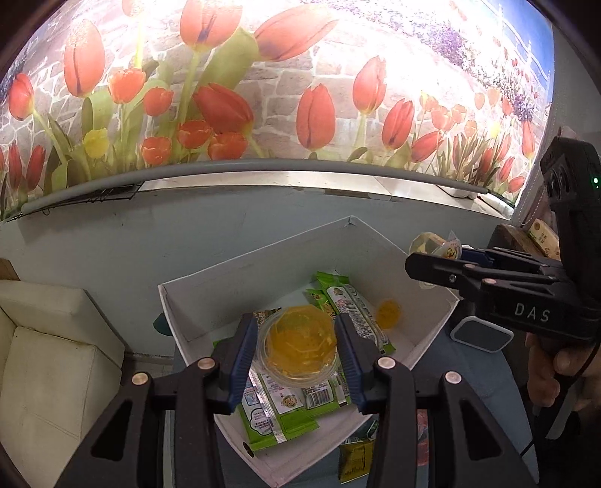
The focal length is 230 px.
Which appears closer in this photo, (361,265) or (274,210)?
(361,265)

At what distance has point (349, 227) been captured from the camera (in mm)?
358

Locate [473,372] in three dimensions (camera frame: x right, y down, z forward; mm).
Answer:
(307, 197, 278)

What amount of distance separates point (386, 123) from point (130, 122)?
1.277 ft

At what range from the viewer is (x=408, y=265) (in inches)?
5.85

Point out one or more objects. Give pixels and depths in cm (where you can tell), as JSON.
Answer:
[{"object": "white sofa", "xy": [45, 357]}, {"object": "orange jelly cup", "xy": [299, 347]}, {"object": "small orange jelly", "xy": [389, 314], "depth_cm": 32.7}, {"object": "white box", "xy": [210, 285], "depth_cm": 24.5}, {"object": "grey speaker", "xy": [481, 334], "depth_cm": 29.4}]

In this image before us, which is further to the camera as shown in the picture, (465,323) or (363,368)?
(465,323)

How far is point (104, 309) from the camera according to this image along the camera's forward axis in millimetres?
507

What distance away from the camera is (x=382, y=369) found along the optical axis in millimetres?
77

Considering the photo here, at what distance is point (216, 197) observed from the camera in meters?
0.37

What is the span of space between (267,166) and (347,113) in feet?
0.48

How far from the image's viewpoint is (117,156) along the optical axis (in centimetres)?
23.7

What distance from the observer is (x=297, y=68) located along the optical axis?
22.7 cm

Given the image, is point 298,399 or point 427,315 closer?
point 298,399

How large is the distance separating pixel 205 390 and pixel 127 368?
1.01 m

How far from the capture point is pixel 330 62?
22.6 centimetres

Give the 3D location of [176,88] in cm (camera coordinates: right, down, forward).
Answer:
(-15.7, -22.2, 20.6)

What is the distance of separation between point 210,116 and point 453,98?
424 mm
